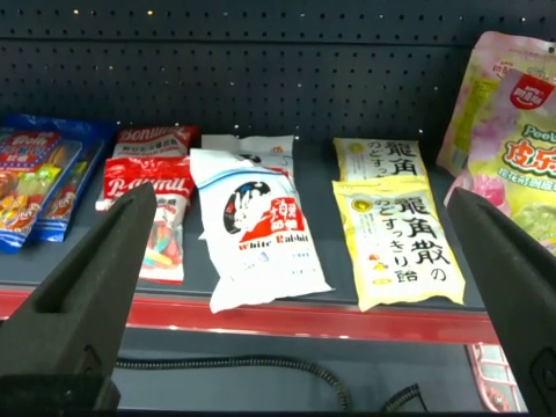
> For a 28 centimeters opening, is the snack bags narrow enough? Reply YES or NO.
YES
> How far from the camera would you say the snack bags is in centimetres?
approximately 41.7 centimeters
